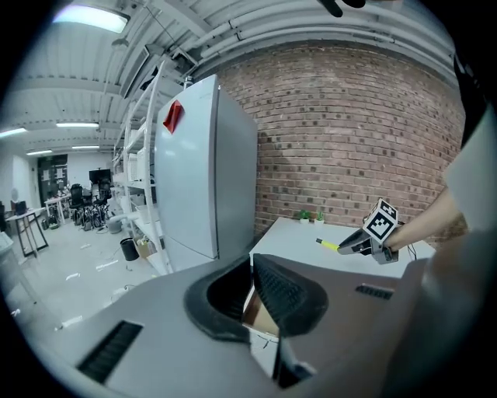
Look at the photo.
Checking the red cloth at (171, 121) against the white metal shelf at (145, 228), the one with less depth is the red cloth.
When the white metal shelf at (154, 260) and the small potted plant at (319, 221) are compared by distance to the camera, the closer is the small potted plant.
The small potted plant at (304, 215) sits 78 centimeters from the camera.
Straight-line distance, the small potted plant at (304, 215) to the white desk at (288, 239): 27 centimeters.
